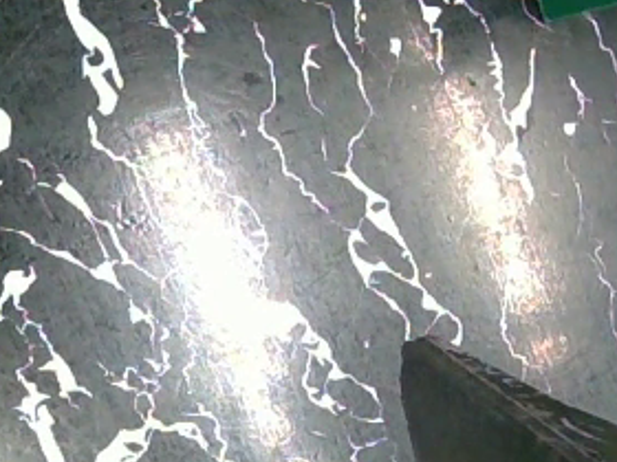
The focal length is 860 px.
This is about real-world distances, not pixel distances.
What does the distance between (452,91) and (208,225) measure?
0.120m

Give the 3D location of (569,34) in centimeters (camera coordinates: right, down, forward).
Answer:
(11.1, -8.5, 39.5)

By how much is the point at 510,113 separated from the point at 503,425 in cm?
29.1

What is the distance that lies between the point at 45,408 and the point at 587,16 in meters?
0.284

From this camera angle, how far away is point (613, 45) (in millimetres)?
405

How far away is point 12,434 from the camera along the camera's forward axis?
1.020 ft

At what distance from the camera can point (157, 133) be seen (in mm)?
326

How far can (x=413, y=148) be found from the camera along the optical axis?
1.211 ft

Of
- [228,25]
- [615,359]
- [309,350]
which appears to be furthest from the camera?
[615,359]

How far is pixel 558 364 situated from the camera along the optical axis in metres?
0.405

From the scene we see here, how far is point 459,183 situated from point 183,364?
139 mm

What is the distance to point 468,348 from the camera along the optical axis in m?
0.386

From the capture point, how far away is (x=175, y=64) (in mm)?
327

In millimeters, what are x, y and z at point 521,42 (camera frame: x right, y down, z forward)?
(89, -80, 386)

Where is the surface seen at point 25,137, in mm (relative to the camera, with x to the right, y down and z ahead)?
(-104, -35, 306)

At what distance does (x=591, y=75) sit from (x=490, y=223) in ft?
0.265

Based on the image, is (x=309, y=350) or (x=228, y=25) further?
(x=309, y=350)

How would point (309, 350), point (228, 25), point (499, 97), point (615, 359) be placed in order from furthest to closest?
point (615, 359) → point (499, 97) → point (309, 350) → point (228, 25)

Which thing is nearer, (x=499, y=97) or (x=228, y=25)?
(x=228, y=25)

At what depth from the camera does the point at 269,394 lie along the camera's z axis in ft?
1.152

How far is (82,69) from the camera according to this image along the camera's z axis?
31.3 centimetres

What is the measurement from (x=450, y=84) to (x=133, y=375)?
17.8 centimetres
